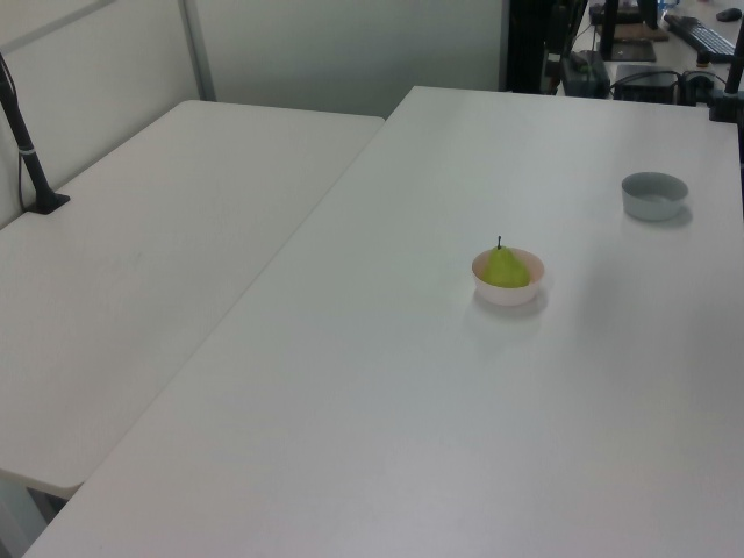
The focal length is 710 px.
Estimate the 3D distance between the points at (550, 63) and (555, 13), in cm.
7.4
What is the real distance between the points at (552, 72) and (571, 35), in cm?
5.6
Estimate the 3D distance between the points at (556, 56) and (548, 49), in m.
0.025
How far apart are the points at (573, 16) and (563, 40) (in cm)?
5.1
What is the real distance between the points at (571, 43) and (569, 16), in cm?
13.3
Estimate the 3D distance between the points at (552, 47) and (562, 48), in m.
0.013
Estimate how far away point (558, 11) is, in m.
0.971
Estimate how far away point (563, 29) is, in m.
0.979
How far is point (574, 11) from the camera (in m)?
1.012
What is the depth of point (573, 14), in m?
1.010
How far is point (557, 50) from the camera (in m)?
0.995
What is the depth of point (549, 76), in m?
1.043
